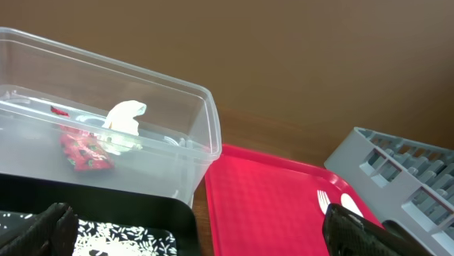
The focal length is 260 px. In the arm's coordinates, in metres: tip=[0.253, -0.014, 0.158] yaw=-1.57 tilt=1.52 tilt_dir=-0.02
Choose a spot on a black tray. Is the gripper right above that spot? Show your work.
Black tray: pixel (26, 196)
Where the gripper would land: below the image
Gap right in the image ≈ -0.123 m
Gap up in the image ≈ 0.113 m
Image right, in the arm's axes = (cos(yaw), sin(yaw)) = (cos(-1.57), sin(-1.57)) = (0.001, -1.000)
Image up, in the arm's axes = (-sin(yaw), cos(yaw)) = (1.000, 0.001)
Move = gap right × image right + gap up × image up = -0.123 × (0.001, -1.000) + 0.113 × (1.000, 0.001) = (0.113, 0.123) m
Target = tip + move = (0.253, -0.014) + (0.113, 0.123) = (0.366, 0.109) m
Length of the move = √(0.113² + 0.123²) = 0.167 m
Lined up (within 0.02 m)? 0.167 ≥ 0.02, so no
